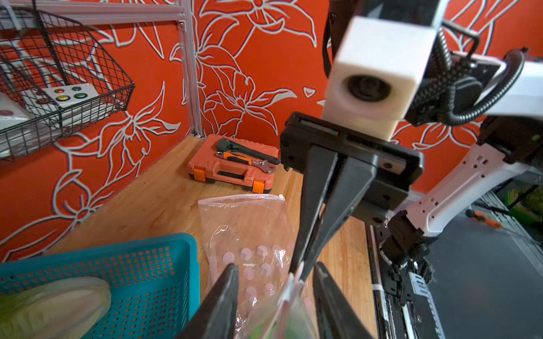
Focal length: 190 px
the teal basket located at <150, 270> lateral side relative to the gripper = left
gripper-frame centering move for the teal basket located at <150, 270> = left: 24.0 cm; down: 24.9 cm
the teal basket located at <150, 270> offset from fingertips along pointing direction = 17.8 cm
